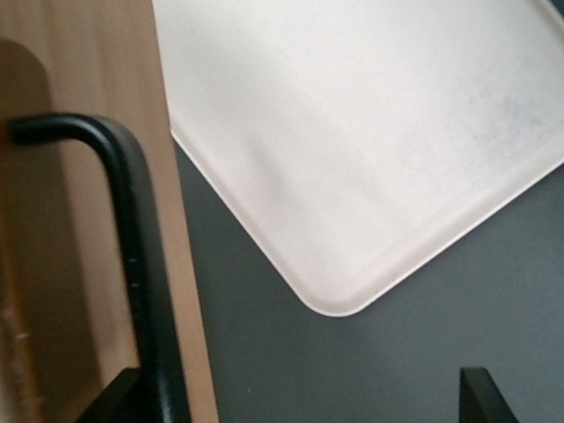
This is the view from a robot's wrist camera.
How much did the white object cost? I can't tell its price from a photo.
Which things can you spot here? I can see a black handle on a wooden surface, a white tray-like object with a rounded corner, a dark grey surface, and dark gripper tips at the bottom edge.
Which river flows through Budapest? The Danube
distance from the surface at (292, 294) to the handle at (144, 279)? (Unit: mm) Just the number. 283
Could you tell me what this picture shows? It's a close view of a curved black handle on a wooden panel, beside a flat white tray-like object resting on a dark grey surface.
